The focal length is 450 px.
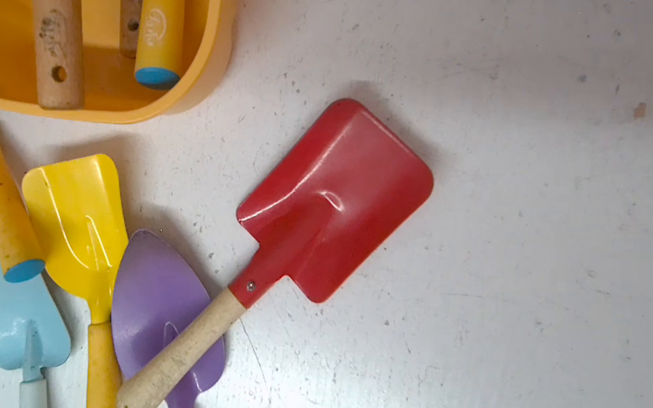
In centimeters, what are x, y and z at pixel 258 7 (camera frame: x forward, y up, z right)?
(26.2, 10.9, -4.1)

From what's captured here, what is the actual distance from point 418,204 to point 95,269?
0.665 ft

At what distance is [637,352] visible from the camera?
0.855 ft

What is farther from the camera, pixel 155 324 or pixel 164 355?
pixel 155 324

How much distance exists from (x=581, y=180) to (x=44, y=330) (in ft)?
1.057

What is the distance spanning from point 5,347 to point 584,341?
343 millimetres

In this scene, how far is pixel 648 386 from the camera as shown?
0.261m

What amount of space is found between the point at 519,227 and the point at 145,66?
207 millimetres

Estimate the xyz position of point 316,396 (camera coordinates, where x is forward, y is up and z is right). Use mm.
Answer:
(273, -104, -9)

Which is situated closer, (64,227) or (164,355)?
(164,355)

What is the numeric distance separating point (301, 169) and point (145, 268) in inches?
4.32

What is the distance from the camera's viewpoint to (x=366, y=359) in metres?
0.270

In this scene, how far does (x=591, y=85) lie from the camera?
0.256 m

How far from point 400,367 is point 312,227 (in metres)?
0.085

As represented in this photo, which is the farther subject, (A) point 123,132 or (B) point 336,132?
(A) point 123,132

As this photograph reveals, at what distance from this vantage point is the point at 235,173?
0.270 metres

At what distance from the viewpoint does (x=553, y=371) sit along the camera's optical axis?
0.263 metres

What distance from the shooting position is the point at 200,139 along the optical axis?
270mm

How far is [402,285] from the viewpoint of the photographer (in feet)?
0.875

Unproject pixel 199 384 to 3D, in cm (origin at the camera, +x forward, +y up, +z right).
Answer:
(27.3, -10.4, -8.0)

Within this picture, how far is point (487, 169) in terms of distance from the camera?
26.1 centimetres
